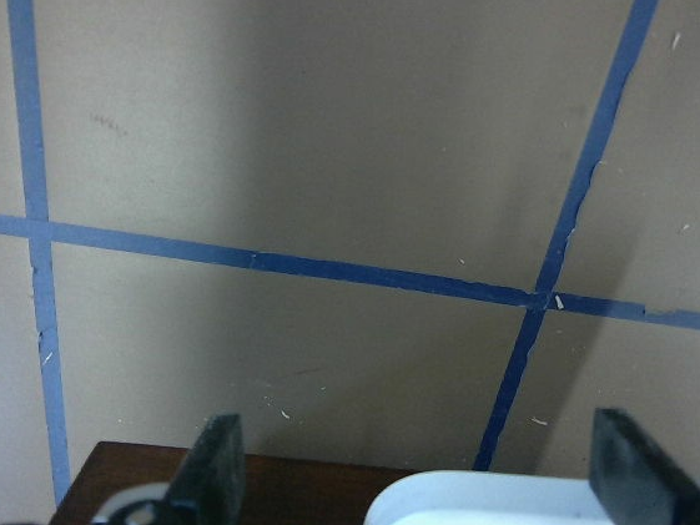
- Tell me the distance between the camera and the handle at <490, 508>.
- ~16.9 centimetres.
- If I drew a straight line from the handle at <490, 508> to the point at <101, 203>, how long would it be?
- ~20.8 centimetres.
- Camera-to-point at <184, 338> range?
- ~29.9 centimetres.
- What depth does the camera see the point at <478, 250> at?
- ~27.5 centimetres.
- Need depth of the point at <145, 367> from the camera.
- ~30.7 centimetres.
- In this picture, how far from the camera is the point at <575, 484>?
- ~18.0 centimetres.
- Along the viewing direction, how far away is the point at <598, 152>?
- ~25.3 centimetres.
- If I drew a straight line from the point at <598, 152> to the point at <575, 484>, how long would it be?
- ~14.5 centimetres.
